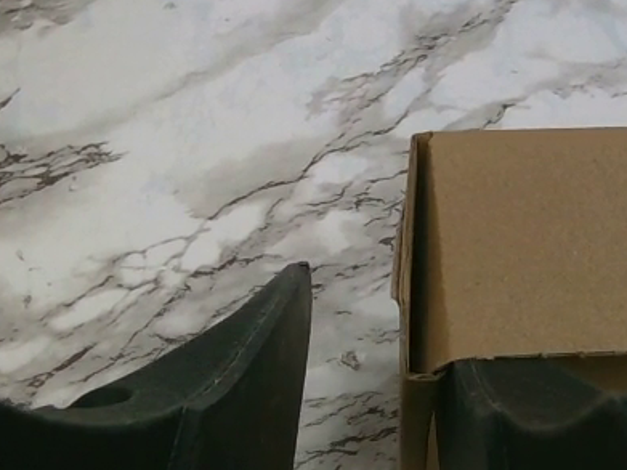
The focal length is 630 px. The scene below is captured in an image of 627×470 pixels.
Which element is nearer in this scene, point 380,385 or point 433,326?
point 433,326

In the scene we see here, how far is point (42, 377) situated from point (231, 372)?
0.455 feet

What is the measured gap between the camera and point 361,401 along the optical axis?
190 mm

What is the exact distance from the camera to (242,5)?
27.9 cm

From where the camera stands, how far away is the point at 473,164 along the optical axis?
114 mm

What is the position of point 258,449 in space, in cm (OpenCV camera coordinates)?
(-0.8, 3.2, 9.6)

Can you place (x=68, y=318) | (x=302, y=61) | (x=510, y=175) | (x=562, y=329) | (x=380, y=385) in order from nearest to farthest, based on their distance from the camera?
(x=562, y=329) → (x=510, y=175) → (x=380, y=385) → (x=68, y=318) → (x=302, y=61)

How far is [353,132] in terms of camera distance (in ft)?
0.784

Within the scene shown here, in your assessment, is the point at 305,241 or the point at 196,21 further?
the point at 196,21

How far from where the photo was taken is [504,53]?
252 mm

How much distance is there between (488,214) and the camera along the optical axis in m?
0.106

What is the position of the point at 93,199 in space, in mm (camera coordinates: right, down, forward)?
(-78, -13, 235)

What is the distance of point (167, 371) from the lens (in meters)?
0.089

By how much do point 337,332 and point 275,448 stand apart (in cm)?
9.4

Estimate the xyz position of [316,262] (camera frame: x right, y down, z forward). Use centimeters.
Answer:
(0.2, 0.9, 21.4)

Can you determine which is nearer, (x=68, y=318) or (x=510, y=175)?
(x=510, y=175)

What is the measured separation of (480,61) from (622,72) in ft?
0.194

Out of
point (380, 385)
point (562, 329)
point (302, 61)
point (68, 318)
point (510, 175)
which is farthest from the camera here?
point (302, 61)

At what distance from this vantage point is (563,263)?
9.7 centimetres

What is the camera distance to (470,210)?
0.107 metres

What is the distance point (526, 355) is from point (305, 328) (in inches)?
2.35

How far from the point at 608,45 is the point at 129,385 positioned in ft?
0.796

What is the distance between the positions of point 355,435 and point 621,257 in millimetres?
111
